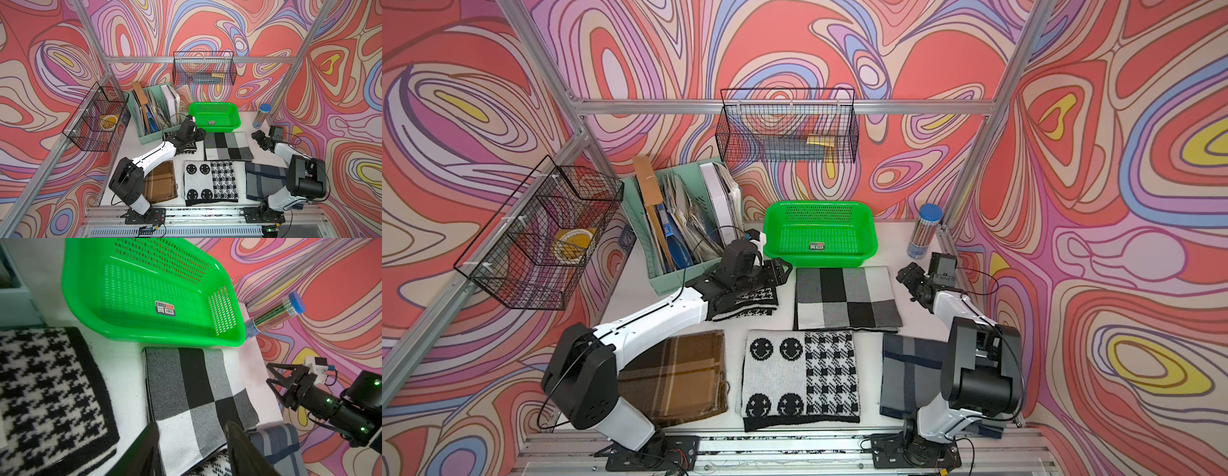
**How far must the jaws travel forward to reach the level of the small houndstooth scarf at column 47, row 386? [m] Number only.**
0.066

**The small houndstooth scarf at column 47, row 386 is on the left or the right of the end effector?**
left

